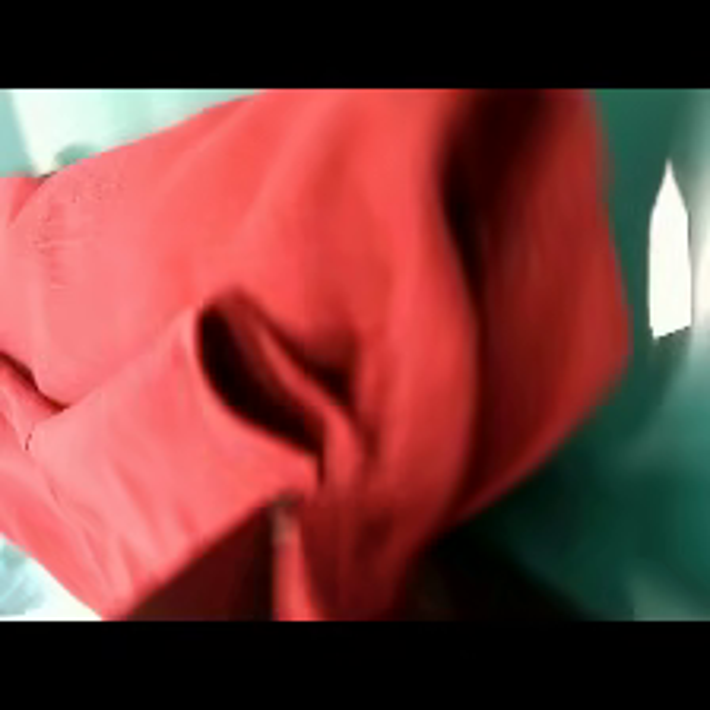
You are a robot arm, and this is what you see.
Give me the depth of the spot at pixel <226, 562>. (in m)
Somewhere near 0.126 m.

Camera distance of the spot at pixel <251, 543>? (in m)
It's 0.136 m away.

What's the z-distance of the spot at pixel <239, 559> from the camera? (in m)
Estimated at 0.128 m.

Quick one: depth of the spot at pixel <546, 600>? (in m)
0.109 m from the camera.

